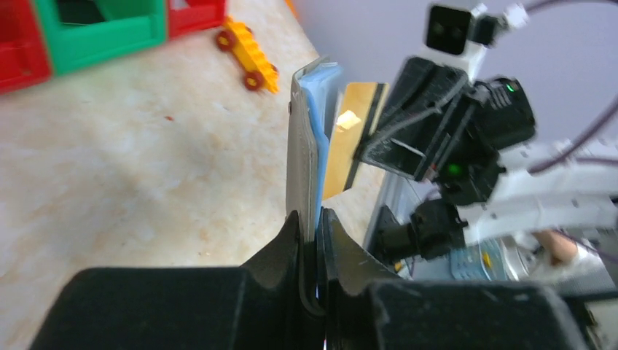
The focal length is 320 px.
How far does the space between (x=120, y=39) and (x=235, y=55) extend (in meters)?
0.201

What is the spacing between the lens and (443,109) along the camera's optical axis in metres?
0.269

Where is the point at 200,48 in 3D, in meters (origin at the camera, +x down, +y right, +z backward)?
(-0.162, -0.146, -0.401)

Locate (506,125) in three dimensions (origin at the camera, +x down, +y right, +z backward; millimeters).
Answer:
(-51, 195, -317)

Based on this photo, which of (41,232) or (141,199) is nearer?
(41,232)

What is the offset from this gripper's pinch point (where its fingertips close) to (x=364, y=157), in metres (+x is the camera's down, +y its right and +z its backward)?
(-0.032, 0.037, -0.081)

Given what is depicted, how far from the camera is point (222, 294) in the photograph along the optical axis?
33 millimetres

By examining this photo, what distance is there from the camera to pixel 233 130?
393 mm

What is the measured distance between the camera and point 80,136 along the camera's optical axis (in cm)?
25.0

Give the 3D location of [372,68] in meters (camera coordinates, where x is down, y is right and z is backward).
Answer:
(-0.248, 0.135, -0.735)

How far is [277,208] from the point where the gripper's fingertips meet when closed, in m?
0.259

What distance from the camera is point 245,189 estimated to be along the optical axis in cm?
37.2

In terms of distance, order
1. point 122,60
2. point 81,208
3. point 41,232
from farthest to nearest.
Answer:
point 122,60 > point 81,208 > point 41,232

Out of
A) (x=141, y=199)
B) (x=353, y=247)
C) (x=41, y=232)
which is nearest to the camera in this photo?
(x=353, y=247)

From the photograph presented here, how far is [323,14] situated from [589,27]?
0.511 m

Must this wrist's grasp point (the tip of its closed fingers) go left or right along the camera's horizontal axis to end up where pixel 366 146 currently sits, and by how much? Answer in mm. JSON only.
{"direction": "right", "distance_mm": 38}

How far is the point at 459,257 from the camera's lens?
0.844 m

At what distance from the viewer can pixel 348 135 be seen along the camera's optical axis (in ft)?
0.713

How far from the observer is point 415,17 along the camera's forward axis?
2.148 feet

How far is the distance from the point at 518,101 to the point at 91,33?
0.381 meters

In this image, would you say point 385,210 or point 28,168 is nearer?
point 28,168

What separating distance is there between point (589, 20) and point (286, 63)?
1.815 ft

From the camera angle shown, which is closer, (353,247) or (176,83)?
(353,247)

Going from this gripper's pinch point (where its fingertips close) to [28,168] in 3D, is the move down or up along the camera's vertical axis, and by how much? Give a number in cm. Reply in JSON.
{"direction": "up", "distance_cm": 2.4}

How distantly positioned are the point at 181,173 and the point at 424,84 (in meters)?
0.243

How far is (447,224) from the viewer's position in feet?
1.565

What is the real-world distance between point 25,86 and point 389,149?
0.849ft
